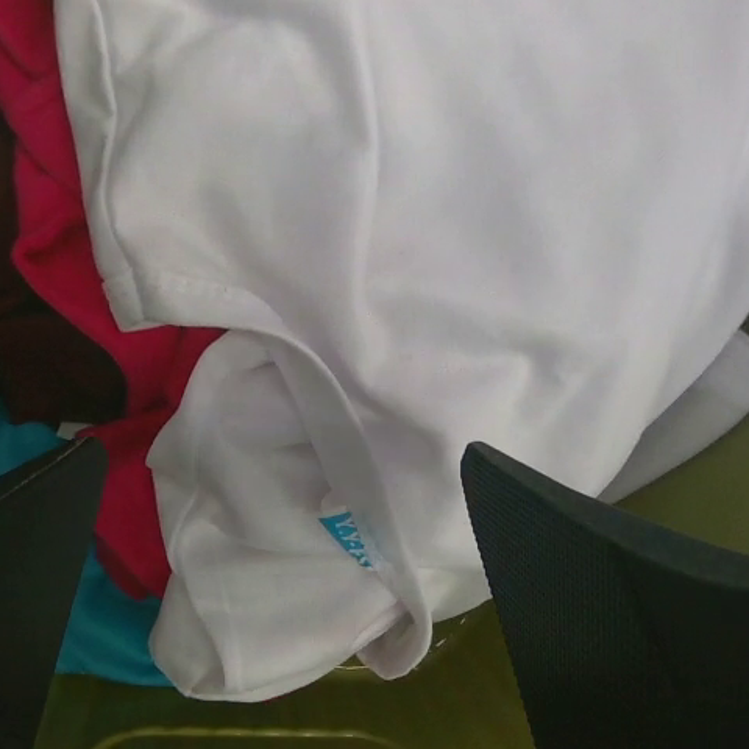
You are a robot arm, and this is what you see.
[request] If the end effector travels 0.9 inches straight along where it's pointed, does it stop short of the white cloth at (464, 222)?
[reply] Yep
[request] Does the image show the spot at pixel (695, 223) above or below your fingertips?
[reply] Above
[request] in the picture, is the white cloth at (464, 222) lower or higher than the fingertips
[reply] Higher
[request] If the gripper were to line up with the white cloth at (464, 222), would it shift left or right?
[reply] Right
